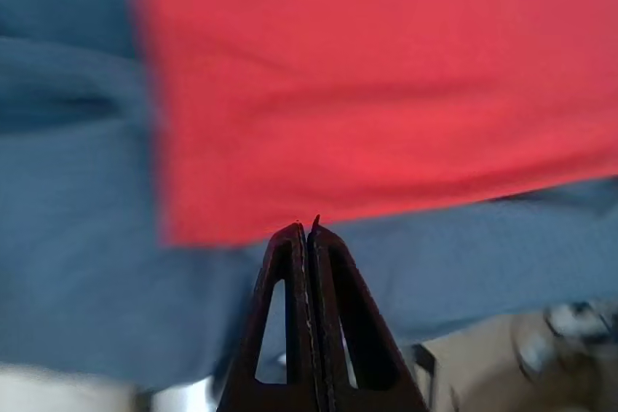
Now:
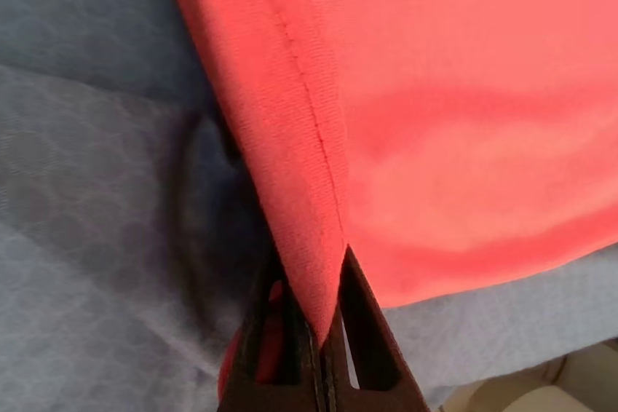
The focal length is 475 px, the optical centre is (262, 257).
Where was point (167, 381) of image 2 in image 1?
[216, 249]
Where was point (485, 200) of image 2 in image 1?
[413, 152]
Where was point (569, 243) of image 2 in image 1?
[481, 186]
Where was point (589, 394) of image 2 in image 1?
out of view
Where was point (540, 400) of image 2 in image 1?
out of view
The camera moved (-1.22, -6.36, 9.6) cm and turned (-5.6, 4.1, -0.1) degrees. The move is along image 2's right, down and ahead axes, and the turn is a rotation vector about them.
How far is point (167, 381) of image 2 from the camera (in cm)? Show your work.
In image 1: (216, 249)
Lens distortion: small
Corrected for the turn = (216, 249) rotated by (5.6, -4.1, 0.1) degrees = (181, 202)
Parallax in y = 202 - 381 = -179 px
Pixels from centre = 202 - 257 = -55 px
Depth = (focal length * move down - pixels from centre * move ahead) / parallax = (475 * (-6.36) - (-55) * 9.6) / (-179) = (-3021 - (-528)) / (-179) = -2493 / (-179) = 13.9 cm
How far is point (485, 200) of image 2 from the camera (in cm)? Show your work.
In image 1: (413, 152)
Lens distortion: small
Corrected for the turn = (413, 152) rotated by (5.6, -4.1, 0.1) degrees = (380, 105)
Parallax in x = 380 - 485 = -105 px
Pixels from centre = 380 - 262 = 118 px
Depth = (focal length * move right - pixels from centre * move ahead) / parallax = (475 * (-1.22) - 118 * 9.6) / (-105) = (-579.5 - 1132.8) / (-105) = -1712.3 / (-105) = 16.3 cm
